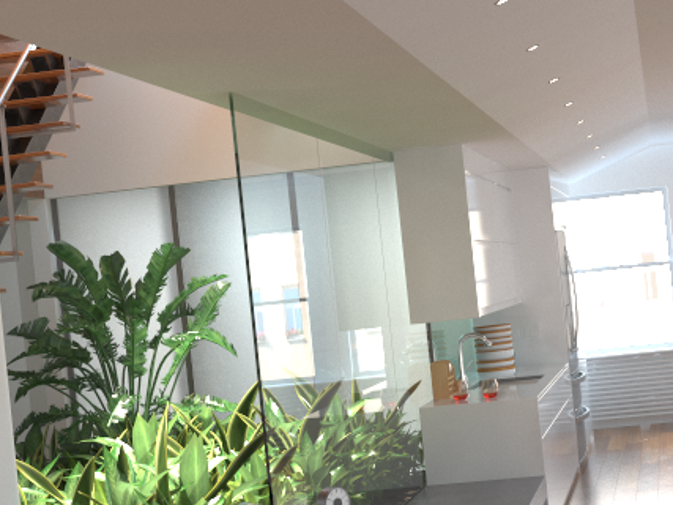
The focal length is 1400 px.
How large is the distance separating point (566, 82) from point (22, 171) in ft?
9.23

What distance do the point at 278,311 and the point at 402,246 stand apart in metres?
2.63

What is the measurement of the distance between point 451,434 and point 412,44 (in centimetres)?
380

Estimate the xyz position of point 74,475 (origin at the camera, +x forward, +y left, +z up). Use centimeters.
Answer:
(578, 104, -90)

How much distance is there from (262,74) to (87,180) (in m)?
4.39

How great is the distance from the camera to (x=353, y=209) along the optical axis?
6832 mm

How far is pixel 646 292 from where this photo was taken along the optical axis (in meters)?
12.7

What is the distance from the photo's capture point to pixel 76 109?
898 cm

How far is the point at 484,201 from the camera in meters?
8.57

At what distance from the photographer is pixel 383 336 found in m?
7.21

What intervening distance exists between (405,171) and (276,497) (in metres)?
3.18

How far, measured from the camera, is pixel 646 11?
562 cm

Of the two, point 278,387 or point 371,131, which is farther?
point 371,131

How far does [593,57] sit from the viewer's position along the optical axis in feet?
20.5

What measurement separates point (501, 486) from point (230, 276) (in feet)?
7.62

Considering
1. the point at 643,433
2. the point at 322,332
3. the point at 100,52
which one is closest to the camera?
the point at 100,52

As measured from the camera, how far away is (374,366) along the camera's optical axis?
691cm

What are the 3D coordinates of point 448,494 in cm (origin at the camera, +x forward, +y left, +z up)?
(746, -60, -130)

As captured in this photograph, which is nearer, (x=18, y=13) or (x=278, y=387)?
(x=18, y=13)

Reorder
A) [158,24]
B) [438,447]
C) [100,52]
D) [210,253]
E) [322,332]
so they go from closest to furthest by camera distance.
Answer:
[158,24] → [100,52] → [322,332] → [438,447] → [210,253]

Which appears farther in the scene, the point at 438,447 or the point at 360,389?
the point at 438,447

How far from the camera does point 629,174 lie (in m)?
12.6

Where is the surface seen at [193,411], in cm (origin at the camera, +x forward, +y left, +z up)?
(785, 78, -87)
